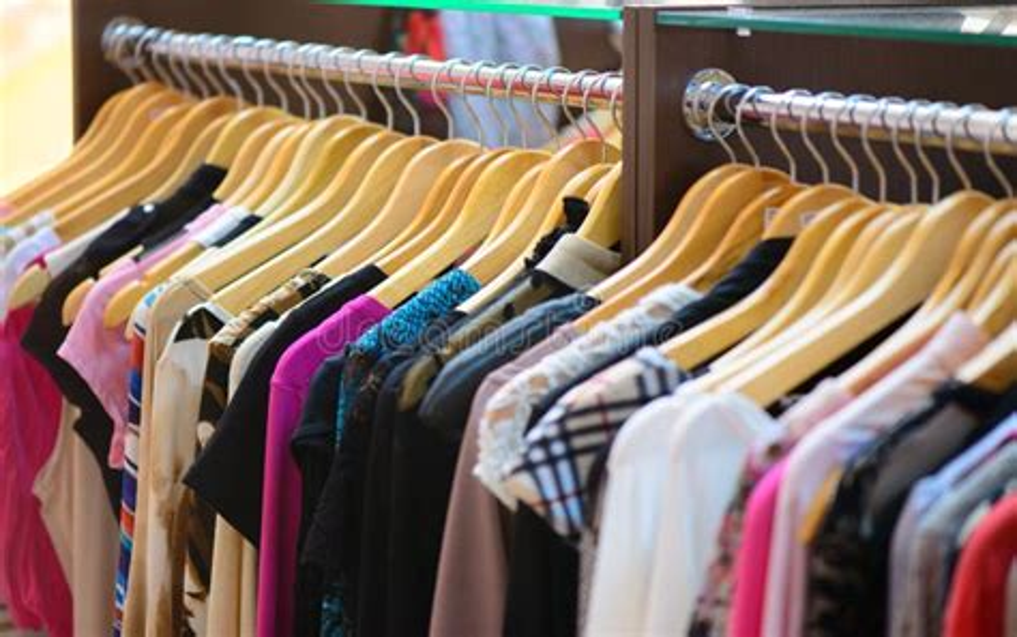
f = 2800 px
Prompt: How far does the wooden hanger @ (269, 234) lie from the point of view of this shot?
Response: About 2.02m

